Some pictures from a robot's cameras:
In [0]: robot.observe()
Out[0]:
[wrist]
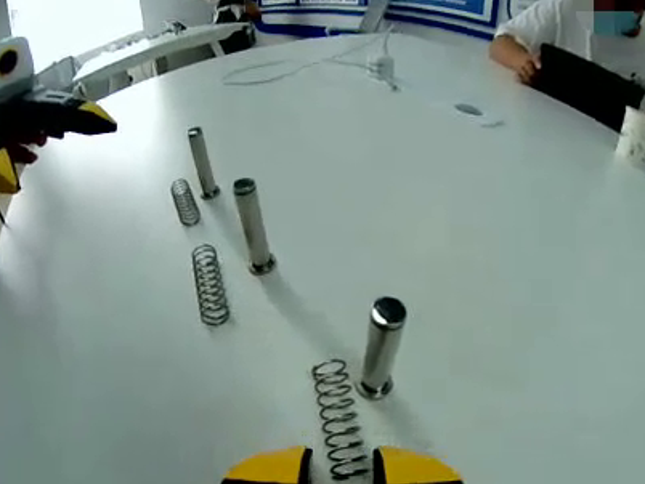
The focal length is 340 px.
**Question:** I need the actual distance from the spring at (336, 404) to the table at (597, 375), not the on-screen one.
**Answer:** 0.147m

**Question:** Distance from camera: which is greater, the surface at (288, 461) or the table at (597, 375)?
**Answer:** the table at (597, 375)

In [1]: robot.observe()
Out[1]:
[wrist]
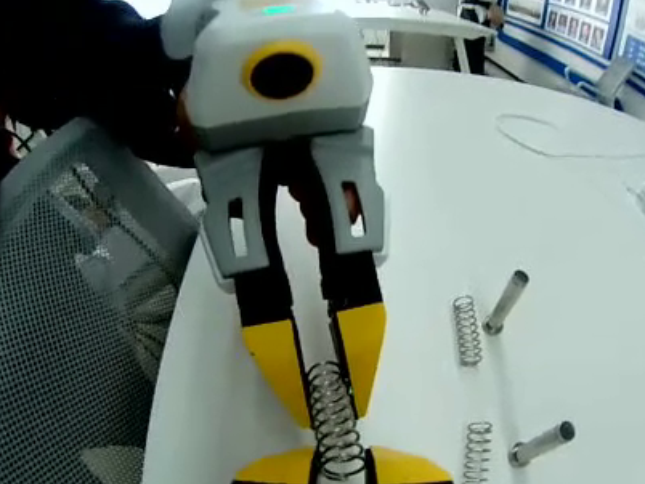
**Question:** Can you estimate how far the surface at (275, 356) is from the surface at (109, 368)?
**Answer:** 0.168m

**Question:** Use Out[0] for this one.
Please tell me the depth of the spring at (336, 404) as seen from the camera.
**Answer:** 0.136m

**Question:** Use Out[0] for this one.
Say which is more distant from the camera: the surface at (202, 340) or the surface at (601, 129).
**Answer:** the surface at (601, 129)

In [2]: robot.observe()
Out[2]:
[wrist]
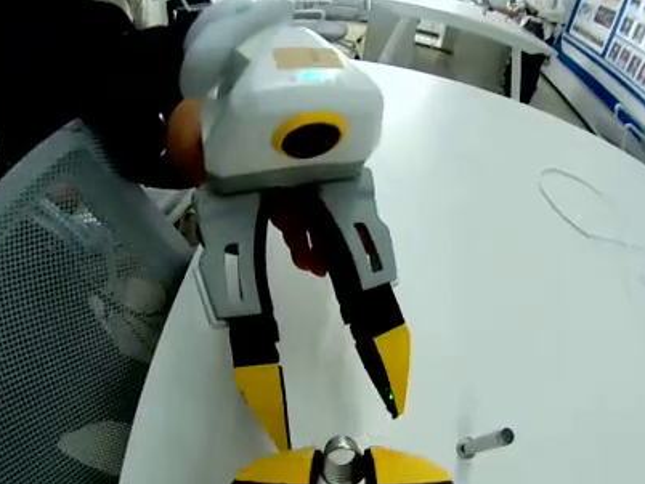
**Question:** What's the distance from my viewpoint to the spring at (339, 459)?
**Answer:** 0.101m

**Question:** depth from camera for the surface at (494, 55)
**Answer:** 2.198m

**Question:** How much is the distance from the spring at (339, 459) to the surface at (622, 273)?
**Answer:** 0.463m

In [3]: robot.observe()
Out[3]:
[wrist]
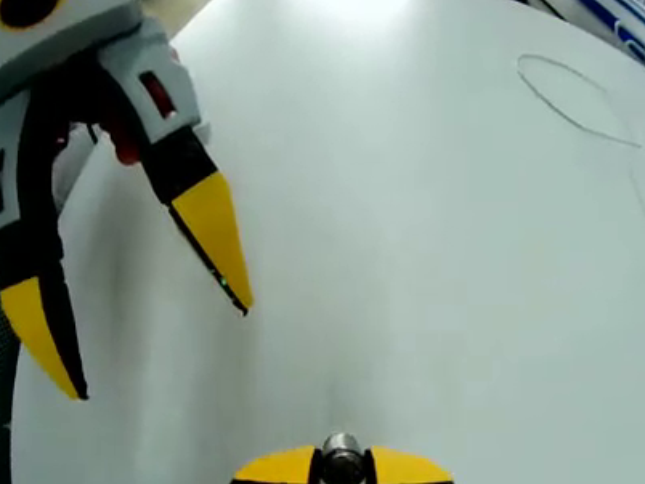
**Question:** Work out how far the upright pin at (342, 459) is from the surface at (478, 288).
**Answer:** 0.123m

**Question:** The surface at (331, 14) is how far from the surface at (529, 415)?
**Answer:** 0.433m

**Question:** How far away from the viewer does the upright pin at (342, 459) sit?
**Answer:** 0.100m

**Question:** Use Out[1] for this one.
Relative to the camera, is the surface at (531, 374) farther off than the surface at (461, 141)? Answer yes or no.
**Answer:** no

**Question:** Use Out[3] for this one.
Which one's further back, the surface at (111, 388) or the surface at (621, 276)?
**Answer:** the surface at (621, 276)

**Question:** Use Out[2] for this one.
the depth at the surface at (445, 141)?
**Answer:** 0.458m

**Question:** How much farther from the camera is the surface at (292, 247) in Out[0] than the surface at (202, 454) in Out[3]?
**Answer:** 0.076m

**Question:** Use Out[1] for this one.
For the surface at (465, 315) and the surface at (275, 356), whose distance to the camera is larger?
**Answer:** the surface at (465, 315)

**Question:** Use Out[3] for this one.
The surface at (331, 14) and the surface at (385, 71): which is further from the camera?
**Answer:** the surface at (331, 14)

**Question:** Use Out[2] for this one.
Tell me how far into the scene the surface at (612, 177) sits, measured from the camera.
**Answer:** 0.492m

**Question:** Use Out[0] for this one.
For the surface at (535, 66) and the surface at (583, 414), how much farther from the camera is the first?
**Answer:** 0.425m

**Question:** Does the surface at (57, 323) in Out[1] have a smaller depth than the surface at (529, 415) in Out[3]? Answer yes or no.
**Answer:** no

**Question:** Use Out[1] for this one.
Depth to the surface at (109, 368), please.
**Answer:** 0.205m

